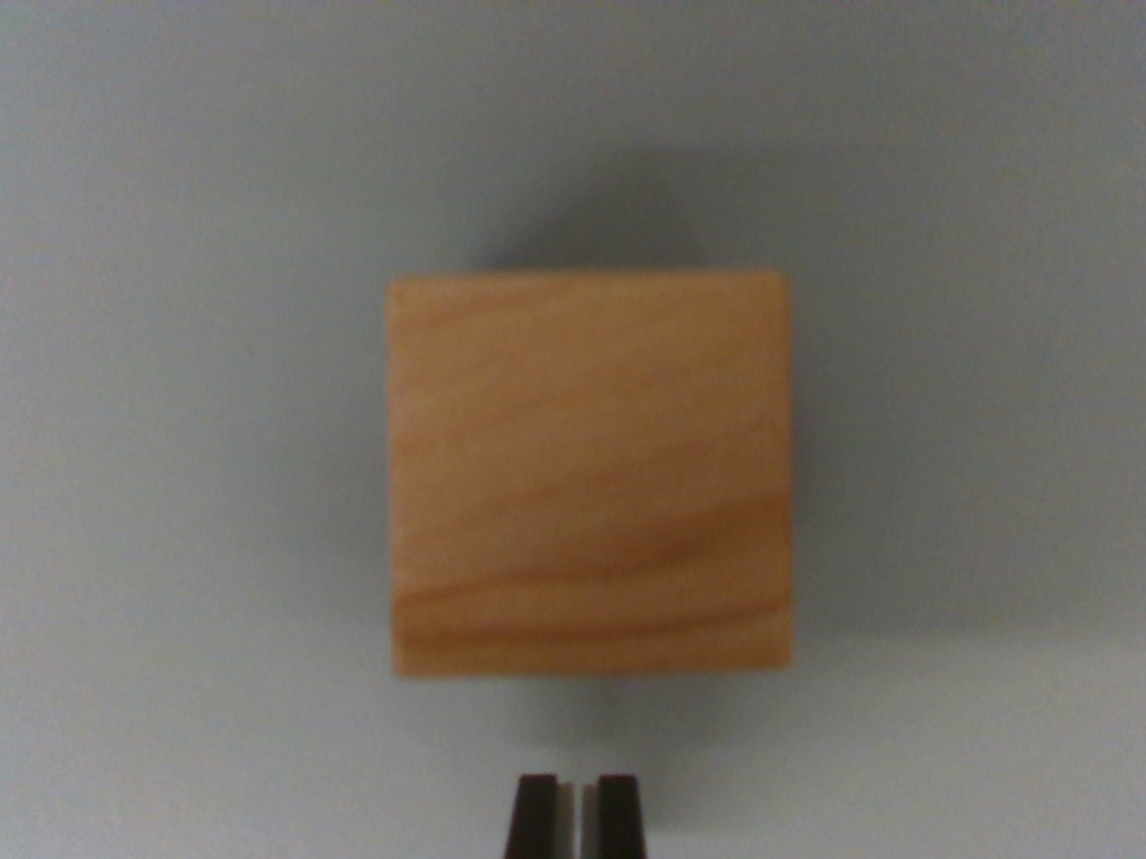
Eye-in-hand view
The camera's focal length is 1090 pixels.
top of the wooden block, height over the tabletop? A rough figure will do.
42 mm

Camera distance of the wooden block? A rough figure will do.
116 mm

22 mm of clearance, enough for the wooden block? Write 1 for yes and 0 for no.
0

